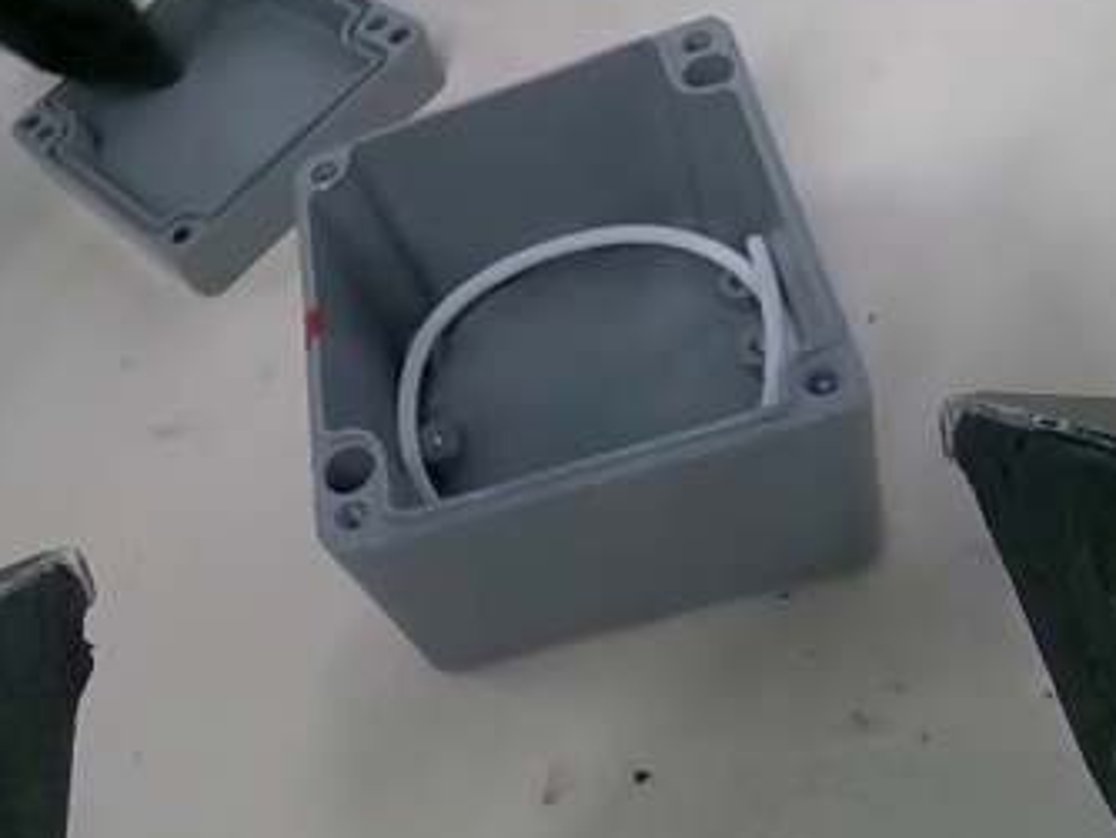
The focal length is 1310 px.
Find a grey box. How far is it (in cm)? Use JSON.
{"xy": [626, 482], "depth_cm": 15.8}
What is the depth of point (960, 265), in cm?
21.1
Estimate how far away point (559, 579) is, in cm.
17.6
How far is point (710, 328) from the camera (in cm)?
21.0
